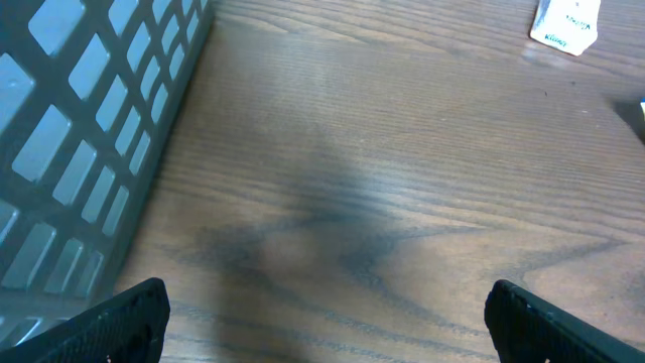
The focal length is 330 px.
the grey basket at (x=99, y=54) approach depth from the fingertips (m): 0.084
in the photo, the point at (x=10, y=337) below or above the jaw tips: below
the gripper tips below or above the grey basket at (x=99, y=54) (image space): below
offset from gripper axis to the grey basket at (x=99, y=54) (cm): left by 10.0 / up by 6.0
